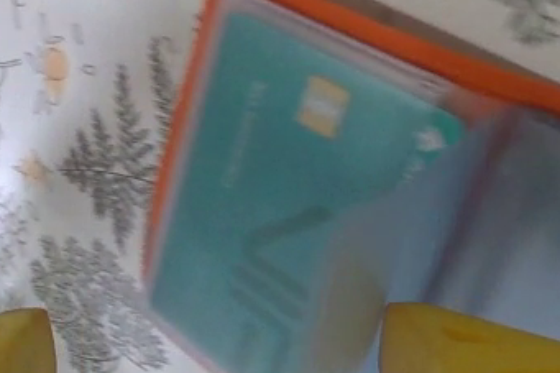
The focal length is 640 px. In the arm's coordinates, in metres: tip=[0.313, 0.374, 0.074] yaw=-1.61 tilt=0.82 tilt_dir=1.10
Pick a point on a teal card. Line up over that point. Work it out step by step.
Teal card: at (306, 133)
Spot straight below the gripper: (412, 231)
Gap right in the picture ≈ -0.015 m
Gap up in the picture ≈ 0.022 m
Picture right, in the arm's axes = (cos(yaw), sin(yaw)) = (cos(-1.61), sin(-1.61)) = (-0.039, -0.999)
Picture up, in the arm's axes = (-sin(yaw), cos(yaw)) = (0.999, -0.039)
Move = gap right · picture right + gap up · picture up = -0.015 · (-0.039, -0.999) + 0.022 · (0.999, -0.039) = (0.023, 0.014) m
New position = tip + move = (0.313, 0.374) + (0.023, 0.014) = (0.336, 0.388) m
Distance to move = √(0.023² + 0.014²) = 0.027 m
Already lined up (within 0.02 m)? 0.027 ≥ 0.02, so no
